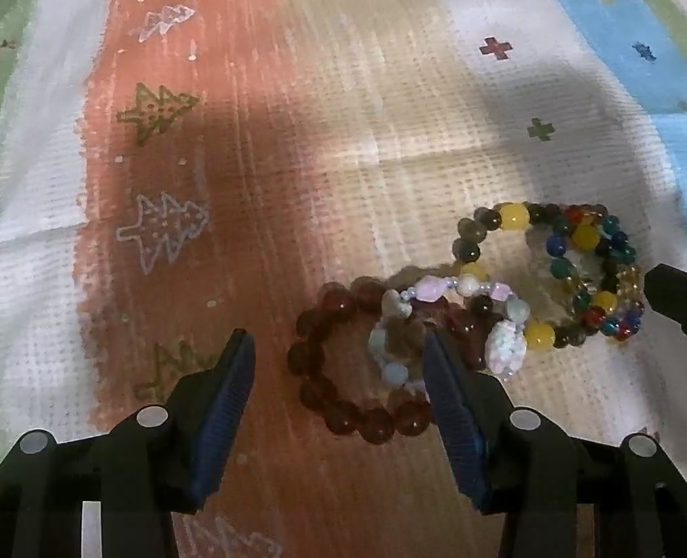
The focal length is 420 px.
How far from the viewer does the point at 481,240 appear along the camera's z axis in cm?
17.3

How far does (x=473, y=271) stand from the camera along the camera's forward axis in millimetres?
170

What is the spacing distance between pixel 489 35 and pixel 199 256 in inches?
7.94

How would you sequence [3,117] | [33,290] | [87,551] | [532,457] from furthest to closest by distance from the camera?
[3,117]
[33,290]
[87,551]
[532,457]

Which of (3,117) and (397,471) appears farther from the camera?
(3,117)

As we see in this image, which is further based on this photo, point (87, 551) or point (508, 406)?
point (87, 551)

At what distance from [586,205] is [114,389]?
0.224 meters

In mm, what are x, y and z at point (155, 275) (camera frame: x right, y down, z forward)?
(-77, 0, 159)

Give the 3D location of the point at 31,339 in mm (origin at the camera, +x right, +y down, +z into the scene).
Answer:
(-138, 31, 147)

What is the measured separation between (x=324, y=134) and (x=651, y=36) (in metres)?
0.287

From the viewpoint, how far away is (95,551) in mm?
123

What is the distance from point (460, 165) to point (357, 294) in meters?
0.078

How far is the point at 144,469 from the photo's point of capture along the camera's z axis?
2.49 inches

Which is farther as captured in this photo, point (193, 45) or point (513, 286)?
point (193, 45)

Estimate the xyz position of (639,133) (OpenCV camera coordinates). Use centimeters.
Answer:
(17.7, -8.1, 19.1)

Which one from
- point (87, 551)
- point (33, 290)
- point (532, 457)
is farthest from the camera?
point (33, 290)

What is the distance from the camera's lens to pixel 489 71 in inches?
7.79

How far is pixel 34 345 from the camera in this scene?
14.6cm

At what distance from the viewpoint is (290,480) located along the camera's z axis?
14.1cm

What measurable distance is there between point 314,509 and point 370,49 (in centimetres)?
21.6

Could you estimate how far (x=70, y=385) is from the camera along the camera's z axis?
0.143m

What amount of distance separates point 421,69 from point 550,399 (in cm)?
17.2

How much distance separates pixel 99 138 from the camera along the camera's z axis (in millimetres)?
174
